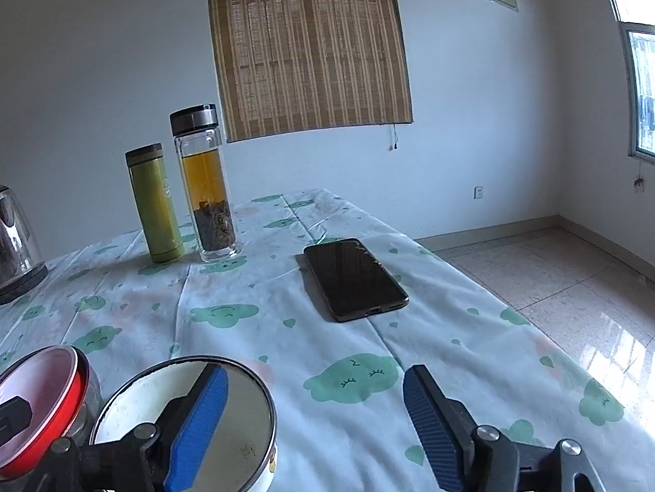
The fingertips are 7 centimeters off the table.
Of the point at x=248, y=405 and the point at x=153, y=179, the point at x=248, y=405 is lower.
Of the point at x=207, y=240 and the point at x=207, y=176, the point at x=207, y=240 is lower.
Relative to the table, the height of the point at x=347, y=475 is 0 centimeters.
